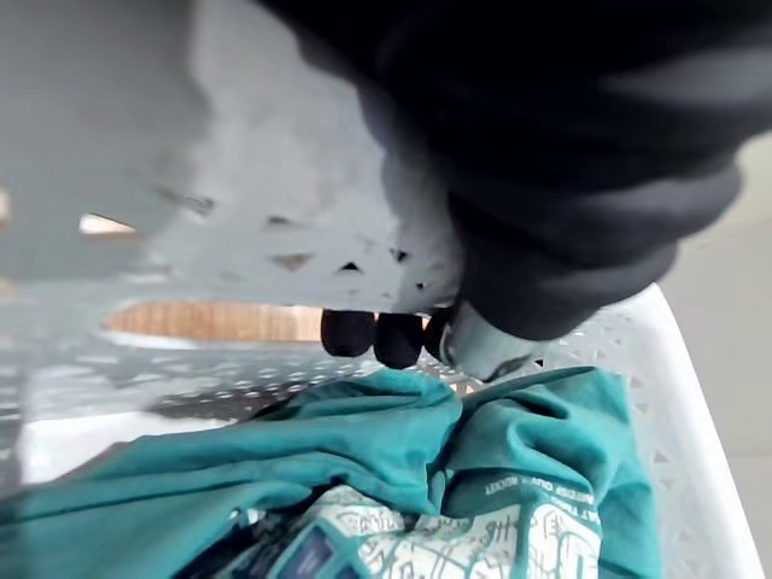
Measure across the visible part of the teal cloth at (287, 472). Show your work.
Physical span ≈ 20.9 cm
Edges: (81, 472), (645, 472)
Apparent span = 645 − 81 = 564 px
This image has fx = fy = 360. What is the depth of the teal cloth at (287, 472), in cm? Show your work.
Depth = focal length × physical span ÷ apparent span = 360 × 20.9 ÷ 564 = 13.3 cm
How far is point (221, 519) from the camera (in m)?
0.112
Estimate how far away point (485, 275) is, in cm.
6.5
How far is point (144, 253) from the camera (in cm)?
6.1
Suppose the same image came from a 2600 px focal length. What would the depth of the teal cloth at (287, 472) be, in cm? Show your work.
Depth = focal length × physical span ÷ apparent span = 2600 × 20.9 ÷ 564 = 96.3 cm
